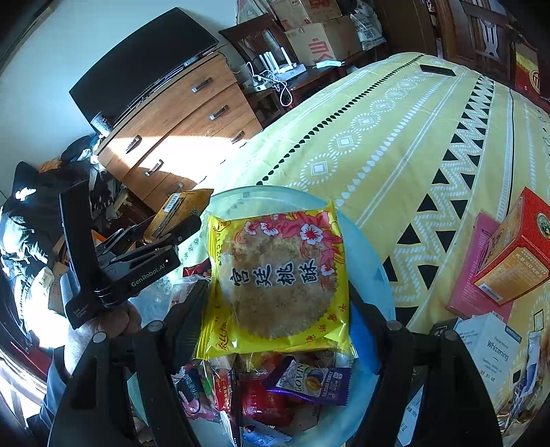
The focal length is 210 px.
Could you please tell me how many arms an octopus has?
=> Eight arms.
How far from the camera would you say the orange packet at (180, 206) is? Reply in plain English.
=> From the lens, the orange packet at (180, 206) is about 222 mm away.
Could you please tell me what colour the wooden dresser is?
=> The dresser is brown.
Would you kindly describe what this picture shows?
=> A black gripper is over a pale blue bowl of packaged snacks, with a yellow packet held up above it, beside a patterned bedspread and a dresser with a black screen on it.
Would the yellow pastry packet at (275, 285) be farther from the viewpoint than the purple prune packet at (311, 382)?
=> No.
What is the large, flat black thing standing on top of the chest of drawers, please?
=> A television or monitor screen.
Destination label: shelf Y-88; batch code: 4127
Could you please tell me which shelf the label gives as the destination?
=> Shelf Y-88.
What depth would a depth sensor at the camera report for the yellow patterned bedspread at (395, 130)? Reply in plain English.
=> Relative to the camera, the yellow patterned bedspread at (395, 130) sits at a depth of 388 mm.
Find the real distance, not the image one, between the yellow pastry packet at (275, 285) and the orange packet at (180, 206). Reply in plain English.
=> The segment joining the yellow pastry packet at (275, 285) and the orange packet at (180, 206) has a length of 172 mm.
